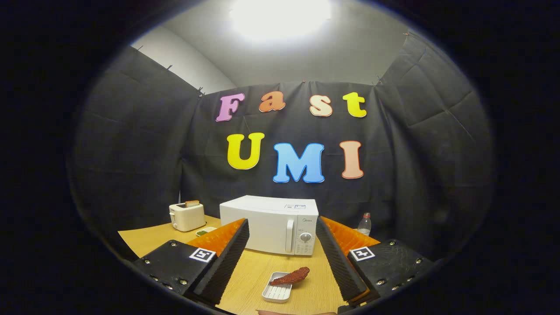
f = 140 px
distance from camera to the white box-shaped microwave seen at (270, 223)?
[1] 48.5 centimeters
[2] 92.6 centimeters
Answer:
[1]
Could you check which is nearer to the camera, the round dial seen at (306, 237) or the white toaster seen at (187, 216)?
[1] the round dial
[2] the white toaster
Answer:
[1]
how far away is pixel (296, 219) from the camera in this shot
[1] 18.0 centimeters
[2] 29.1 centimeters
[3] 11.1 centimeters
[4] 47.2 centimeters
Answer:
[4]
